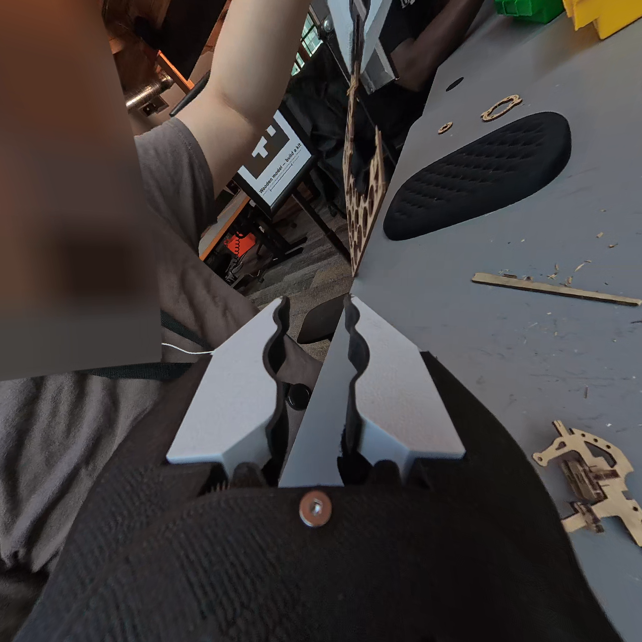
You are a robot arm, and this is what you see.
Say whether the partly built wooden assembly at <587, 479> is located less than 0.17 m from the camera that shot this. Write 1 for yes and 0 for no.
1
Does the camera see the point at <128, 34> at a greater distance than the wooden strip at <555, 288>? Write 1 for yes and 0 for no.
1
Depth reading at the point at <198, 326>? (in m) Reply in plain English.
From the look of it, the point at <198, 326> is 0.312 m from the camera.
